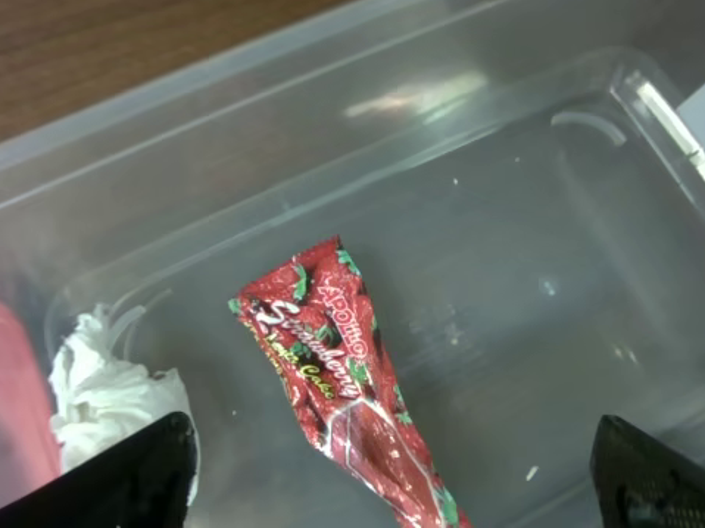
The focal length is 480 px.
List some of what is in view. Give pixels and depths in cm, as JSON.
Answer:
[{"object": "red snack wrapper", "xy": [346, 389], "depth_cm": 20.0}, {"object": "white tissue", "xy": [103, 396], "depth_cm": 18.7}]

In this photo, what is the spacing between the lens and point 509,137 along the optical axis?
239 millimetres

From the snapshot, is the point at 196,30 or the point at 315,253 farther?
the point at 196,30

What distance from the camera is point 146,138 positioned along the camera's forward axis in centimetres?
14.6

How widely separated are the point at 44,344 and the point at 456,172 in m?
0.199

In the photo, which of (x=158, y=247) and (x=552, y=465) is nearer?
(x=552, y=465)

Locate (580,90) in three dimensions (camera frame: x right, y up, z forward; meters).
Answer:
(0.121, 0.092, 0.241)

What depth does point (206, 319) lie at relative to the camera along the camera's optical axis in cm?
22.5

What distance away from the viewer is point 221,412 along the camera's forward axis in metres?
0.214

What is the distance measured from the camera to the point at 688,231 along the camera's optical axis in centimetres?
22.2

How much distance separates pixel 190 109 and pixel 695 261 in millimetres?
232

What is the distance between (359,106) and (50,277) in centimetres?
14.5

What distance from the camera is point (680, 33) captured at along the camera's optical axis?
0.193 metres

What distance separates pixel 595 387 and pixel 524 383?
3.2 centimetres

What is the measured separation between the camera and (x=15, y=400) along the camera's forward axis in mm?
187

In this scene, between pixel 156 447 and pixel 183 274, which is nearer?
pixel 156 447

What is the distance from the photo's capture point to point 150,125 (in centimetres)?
14.4

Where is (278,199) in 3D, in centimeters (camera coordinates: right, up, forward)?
(-3.4, 3.1, 22.9)
